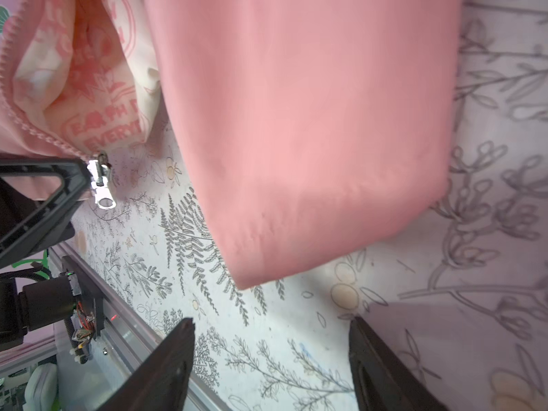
For pixel <161, 177> and pixel <232, 75>, whose distance to the camera is larger?
Pixel <161, 177>
For pixel <285, 315> and pixel <232, 149>, whose distance to the camera is larger?
Pixel <285, 315>
For pixel <304, 342> and pixel <539, 29>, whose distance to the camera is larger?
Pixel <304, 342>
how far away is pixel <539, 29> from pixel <161, 177>
Give it in millimeters. No need to be exact.
Roughly 214 mm
What's the depth to pixel <480, 291>? Give it in millimeters. No need to be exact.
Roughly 74 mm
Straight-line distance, pixel <480, 291> to pixel <304, 342>? Give it in millimeters. No need to be exact.
Roughly 77 mm
Pixel <285, 315> is how far from pixel <232, 75>? Give it in millimeters. No need to be exact.
Roughly 110 mm
